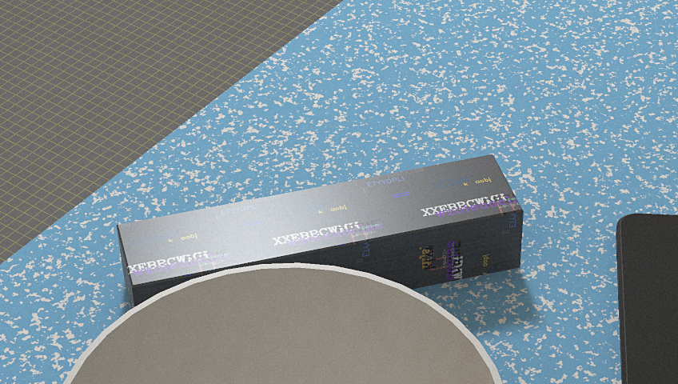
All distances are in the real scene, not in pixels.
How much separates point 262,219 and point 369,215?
50 mm

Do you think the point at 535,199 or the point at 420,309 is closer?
the point at 420,309

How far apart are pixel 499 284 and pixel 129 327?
0.612 ft

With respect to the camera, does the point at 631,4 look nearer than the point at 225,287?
No

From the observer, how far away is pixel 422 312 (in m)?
0.707

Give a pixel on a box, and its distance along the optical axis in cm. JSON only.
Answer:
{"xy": [341, 230], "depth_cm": 76.6}

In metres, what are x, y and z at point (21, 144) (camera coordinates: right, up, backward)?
(-0.365, 0.055, -1.913)

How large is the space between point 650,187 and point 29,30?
1.377 meters

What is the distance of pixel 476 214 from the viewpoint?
0.772 metres

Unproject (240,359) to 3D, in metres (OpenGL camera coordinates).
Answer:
(-0.043, -0.073, -0.729)

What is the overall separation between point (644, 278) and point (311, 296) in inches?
6.40

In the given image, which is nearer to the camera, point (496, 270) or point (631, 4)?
point (496, 270)

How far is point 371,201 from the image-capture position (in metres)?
0.782

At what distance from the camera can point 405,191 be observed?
0.786 meters

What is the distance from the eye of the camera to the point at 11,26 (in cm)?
209.8

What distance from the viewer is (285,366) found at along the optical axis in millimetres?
731

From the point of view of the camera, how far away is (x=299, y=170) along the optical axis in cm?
85.9

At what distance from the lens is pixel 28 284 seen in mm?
798
